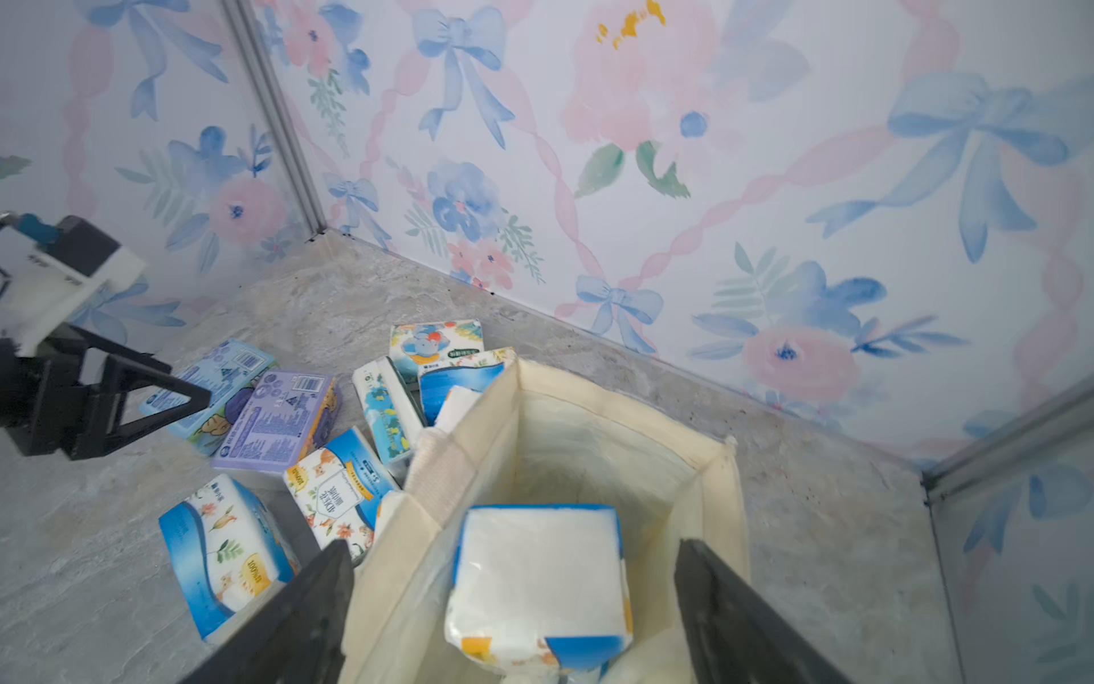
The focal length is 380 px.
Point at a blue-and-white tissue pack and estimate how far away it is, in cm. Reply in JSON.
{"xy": [537, 616], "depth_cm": 18.6}
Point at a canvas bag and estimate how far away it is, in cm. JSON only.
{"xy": [552, 440], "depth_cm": 29.5}
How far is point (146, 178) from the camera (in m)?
0.61
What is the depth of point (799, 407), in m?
0.61
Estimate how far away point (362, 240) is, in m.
0.82
